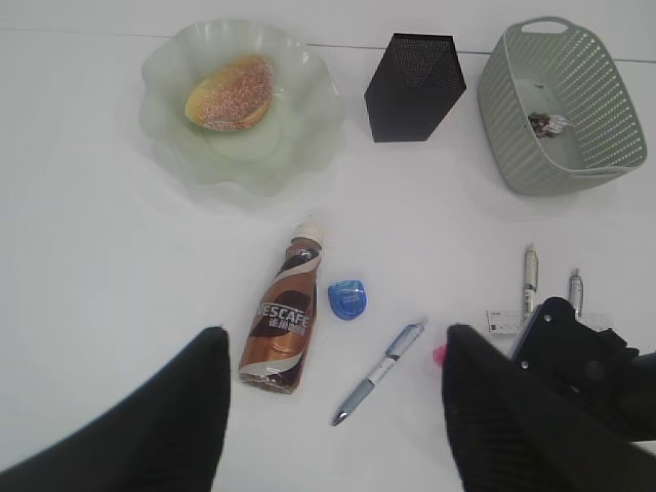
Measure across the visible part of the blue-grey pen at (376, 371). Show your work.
Actual size ≈ 14.5 cm
Edges: (332, 424), (421, 320)
Apparent size = √((421 - 332)² + (424 - 320)²) = 137 px
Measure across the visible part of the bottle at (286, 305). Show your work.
Actual size ≈ 5.2 cm
Edges: (261, 299), (315, 313)
Apparent size = √((315 - 261)² + (313 - 299)²) = 56 px
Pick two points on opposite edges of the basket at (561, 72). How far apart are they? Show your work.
Actual size ≈ 17.1 cm
Edges: (486, 128), (622, 82)
Apparent size = √((622 - 486)² + (128 - 82)²) = 144 px
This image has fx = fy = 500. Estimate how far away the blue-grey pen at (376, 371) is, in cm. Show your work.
Depth = focal length · actual size / apparent size = 500 · 14.5 / 137 = 52.9 cm
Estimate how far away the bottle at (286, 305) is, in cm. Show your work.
Depth = focal length · actual size / apparent size = 500 · 5.2 / 56 = 46.4 cm
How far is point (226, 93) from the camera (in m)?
0.52
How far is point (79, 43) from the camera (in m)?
0.58
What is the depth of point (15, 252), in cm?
48.6
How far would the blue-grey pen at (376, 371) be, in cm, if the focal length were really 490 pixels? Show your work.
Depth = focal length · actual size / apparent size = 490 · 14.5 / 137 = 51.9 cm
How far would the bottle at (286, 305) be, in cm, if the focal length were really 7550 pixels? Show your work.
Depth = focal length · actual size / apparent size = 7550 · 5.2 / 56 = 701.1 cm
